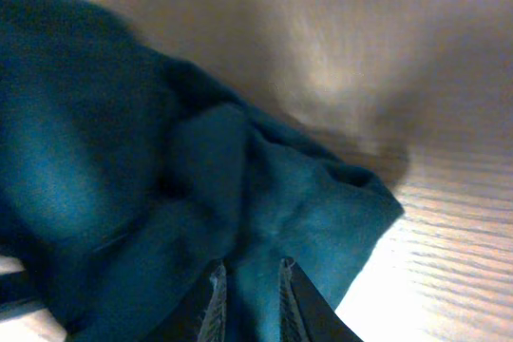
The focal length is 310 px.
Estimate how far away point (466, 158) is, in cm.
13.6
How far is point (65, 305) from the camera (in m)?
0.13
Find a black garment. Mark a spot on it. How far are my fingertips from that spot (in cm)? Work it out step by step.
Where the fingertips would meet: pixel (251, 282), depth ~ 9.5 cm
Black garment: pixel (143, 180), depth ~ 14.5 cm
Ahead = object depth - fingertip depth = 14.5 - 9.5 = 5.0 cm
Right of the fingertips ~ -5.1 cm
Down from the fingertips ~ -3.0 cm
Straight-line distance = sqrt(ahead**2 + right**2 + down**2) = sqrt(5.0**2 + (-5.1)**2 + (-3.0)**2) = 7.7 cm
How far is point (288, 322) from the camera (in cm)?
7.7
